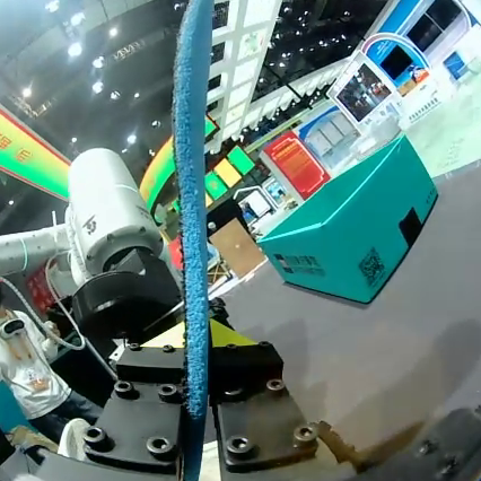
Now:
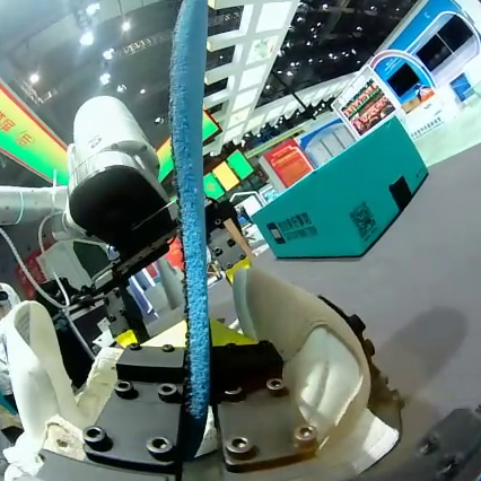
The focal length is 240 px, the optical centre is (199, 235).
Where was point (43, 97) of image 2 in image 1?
[37, 110]
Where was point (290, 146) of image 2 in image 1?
[289, 138]
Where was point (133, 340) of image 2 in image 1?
hidden
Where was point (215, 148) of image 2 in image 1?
[214, 146]
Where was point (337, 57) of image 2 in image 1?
[327, 44]
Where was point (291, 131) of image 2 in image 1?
[289, 122]
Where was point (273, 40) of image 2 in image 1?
[262, 32]
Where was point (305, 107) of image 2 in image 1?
[300, 97]
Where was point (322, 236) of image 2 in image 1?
[330, 278]
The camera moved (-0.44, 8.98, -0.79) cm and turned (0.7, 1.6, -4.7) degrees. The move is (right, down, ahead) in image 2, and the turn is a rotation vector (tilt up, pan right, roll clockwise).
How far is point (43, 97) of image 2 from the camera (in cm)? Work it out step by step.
In image 1: (37, 110)
Lens distortion: too large to triangulate
Depth by eye ≈ 413.7 cm
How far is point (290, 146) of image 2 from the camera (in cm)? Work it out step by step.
In image 1: (289, 138)
Lens distortion: too large to triangulate
Depth by eye ≈ 705.4 cm
